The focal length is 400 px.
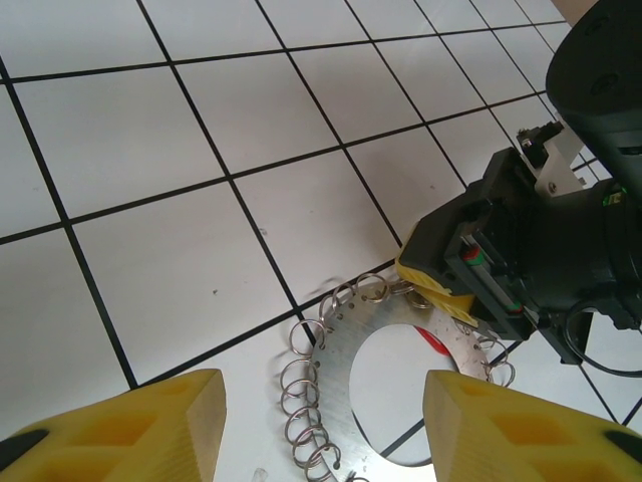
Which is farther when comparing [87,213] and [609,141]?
[87,213]

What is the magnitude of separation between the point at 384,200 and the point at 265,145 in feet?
0.332

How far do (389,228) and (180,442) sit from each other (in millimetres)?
253

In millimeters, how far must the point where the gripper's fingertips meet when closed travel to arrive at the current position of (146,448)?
44

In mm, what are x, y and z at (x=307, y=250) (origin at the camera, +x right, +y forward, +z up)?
(-8, 270, -5)

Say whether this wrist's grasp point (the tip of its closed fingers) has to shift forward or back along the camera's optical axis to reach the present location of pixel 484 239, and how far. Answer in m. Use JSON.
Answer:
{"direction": "forward", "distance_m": 0.085}

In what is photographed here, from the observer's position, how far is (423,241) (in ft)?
0.765

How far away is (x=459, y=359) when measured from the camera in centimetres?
28.0

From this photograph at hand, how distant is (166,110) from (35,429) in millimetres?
245

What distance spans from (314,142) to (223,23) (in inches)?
4.94

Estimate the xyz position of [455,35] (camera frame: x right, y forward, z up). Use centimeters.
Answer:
(15.6, 44.8, 23.6)

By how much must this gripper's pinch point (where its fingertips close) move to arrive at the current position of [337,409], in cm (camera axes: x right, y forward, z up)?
(1.0, 14.2, -6.5)

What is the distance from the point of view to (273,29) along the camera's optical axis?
1.117ft

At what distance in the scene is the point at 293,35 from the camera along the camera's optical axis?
347mm

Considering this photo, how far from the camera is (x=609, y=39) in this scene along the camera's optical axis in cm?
10.7

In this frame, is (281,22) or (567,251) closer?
(567,251)

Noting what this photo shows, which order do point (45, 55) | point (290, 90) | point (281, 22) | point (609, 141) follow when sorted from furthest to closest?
point (281, 22)
point (290, 90)
point (45, 55)
point (609, 141)

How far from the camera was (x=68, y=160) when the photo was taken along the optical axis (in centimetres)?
23.3

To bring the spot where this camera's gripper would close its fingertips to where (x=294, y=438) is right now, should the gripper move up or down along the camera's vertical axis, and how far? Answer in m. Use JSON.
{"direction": "down", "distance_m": 0.075}

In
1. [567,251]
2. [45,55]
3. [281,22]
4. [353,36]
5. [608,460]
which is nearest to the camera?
[608,460]

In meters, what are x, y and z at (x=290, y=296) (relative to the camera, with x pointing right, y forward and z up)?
(-0.018, 0.253, -0.034)

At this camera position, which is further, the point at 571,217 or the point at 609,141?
the point at 571,217

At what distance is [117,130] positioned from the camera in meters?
0.251

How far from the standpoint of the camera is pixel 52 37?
0.850 ft

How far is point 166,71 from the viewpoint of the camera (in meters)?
0.282

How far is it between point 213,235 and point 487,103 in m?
0.331

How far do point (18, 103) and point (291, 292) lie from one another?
19.9cm
